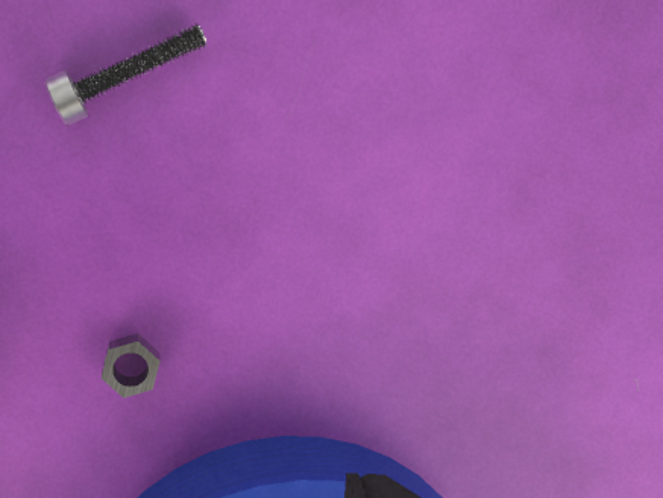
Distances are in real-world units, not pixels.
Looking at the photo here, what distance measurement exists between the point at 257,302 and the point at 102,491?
63mm

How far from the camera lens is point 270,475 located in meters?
0.19

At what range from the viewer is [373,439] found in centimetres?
21.7

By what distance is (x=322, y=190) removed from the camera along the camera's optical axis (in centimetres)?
20.0

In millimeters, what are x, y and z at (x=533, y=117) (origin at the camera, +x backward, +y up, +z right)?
(-209, 32, 49)

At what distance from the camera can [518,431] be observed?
0.740 feet

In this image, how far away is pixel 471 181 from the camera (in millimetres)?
208

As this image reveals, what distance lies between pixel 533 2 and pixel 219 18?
76mm

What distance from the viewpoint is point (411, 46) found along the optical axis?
0.649 ft

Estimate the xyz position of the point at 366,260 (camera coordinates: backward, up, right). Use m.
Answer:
(-0.206, -0.003, 0.008)

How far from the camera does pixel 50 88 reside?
0.559 ft

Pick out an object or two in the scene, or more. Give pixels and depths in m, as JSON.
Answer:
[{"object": "nut", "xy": [137, 381], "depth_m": 0.194}, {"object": "bolt", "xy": [117, 73], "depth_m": 0.175}]

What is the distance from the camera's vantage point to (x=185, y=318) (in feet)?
0.65
